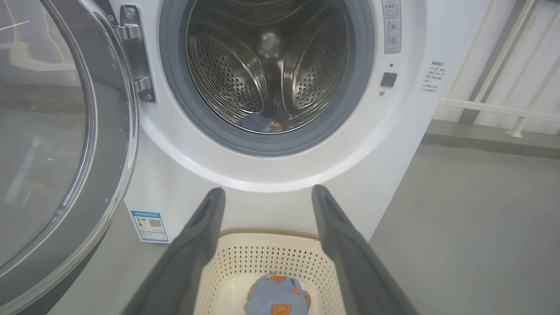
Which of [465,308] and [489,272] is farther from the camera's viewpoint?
[489,272]

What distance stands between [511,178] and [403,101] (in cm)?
114.5

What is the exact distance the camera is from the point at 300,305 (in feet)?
1.412

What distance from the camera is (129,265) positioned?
51.1cm

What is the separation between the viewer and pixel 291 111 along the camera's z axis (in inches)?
17.09

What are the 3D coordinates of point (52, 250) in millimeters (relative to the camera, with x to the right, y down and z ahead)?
(-201, 81, 182)

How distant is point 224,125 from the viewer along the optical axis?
0.432 meters

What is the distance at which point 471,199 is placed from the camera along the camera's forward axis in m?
0.886

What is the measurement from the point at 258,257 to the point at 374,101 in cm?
40.5

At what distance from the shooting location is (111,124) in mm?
237

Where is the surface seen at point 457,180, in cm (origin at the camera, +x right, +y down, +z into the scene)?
(78.5, 10.4, 99.4)

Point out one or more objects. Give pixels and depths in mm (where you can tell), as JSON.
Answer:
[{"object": "steel drum", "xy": [265, 74]}, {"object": "basket", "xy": [265, 263], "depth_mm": 516}]

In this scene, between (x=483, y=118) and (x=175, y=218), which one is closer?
(x=175, y=218)

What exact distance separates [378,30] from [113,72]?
347mm

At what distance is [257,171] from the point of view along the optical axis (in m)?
0.461

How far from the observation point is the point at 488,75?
4.306 feet

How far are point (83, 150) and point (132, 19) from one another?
0.200 meters
